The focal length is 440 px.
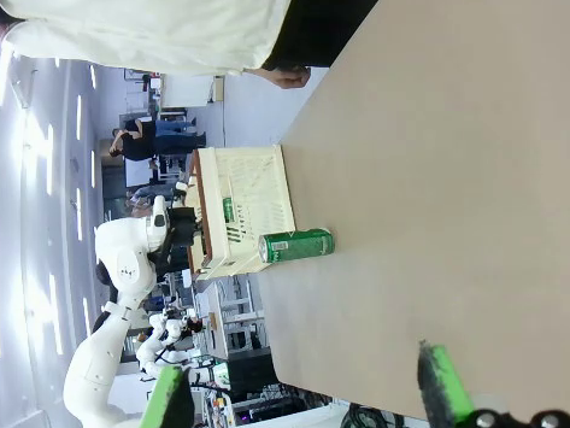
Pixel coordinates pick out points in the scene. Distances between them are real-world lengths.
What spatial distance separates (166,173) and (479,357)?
4.534 m

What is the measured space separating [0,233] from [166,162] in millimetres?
2209

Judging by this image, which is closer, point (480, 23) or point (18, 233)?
point (480, 23)

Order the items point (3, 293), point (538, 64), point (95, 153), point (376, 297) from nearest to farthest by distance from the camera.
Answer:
point (538, 64) < point (376, 297) < point (3, 293) < point (95, 153)

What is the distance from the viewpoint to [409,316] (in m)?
0.521

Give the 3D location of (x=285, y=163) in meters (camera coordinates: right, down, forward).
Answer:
(0.000, -0.108, 0.929)

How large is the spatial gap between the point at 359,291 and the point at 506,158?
352mm

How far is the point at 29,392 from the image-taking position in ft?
8.403

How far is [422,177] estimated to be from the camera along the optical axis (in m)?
0.483

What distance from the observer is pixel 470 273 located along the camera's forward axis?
408 millimetres

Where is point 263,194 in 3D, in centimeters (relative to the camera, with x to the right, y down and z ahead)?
(-4.3, -3.9, 86.8)

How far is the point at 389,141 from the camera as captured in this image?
0.545 meters

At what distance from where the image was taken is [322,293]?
79.6 centimetres

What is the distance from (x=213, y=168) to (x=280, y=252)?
24.9cm

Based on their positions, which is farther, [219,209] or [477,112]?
[219,209]

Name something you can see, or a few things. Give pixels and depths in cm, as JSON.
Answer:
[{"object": "standing can", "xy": [295, 245], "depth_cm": 70.8}, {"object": "basket", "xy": [244, 212], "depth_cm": 84.6}]

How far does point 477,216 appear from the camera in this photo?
39.6cm

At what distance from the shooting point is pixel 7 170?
2877mm
